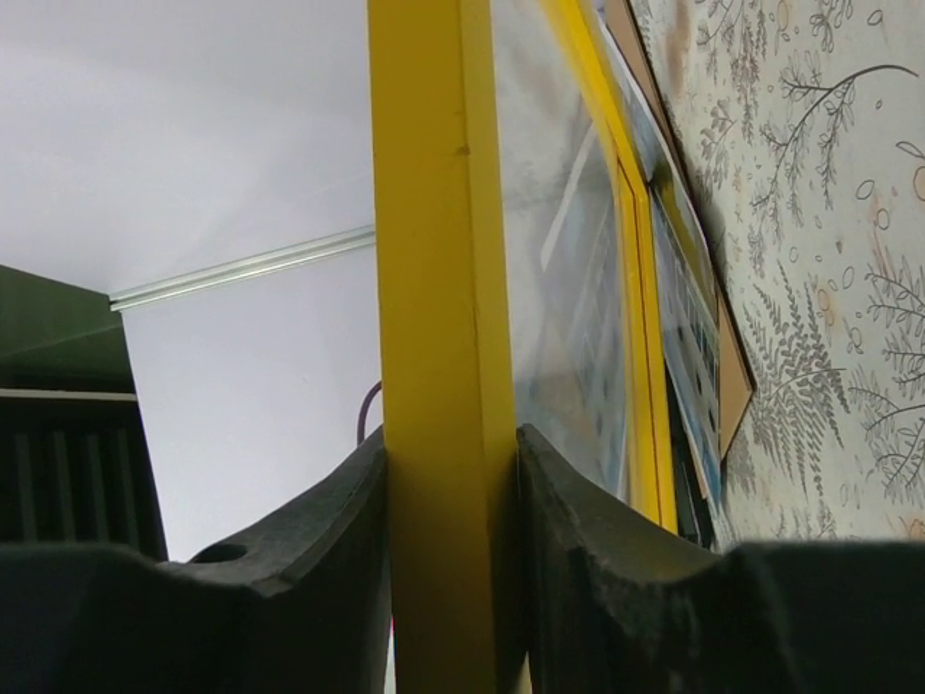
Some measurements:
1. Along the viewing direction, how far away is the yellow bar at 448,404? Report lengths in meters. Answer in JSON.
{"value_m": 0.111}
